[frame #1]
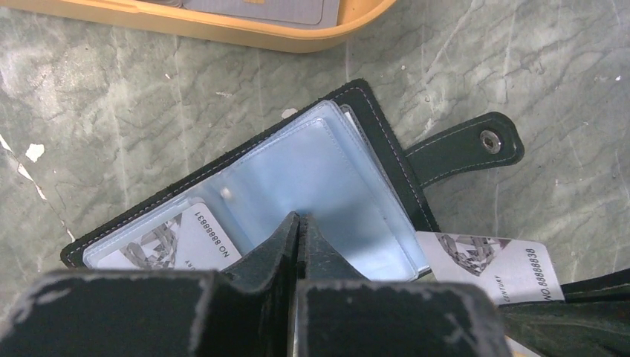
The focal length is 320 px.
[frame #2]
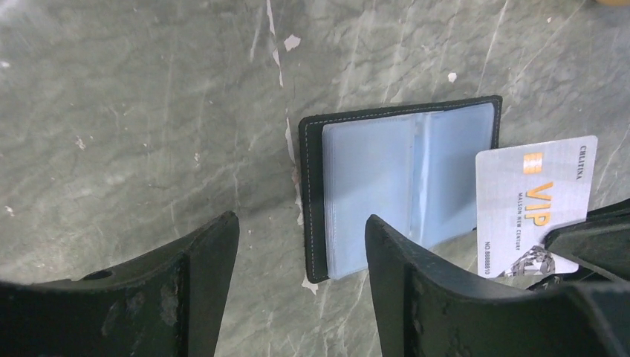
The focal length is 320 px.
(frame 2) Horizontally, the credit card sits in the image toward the right.
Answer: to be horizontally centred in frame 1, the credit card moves left.
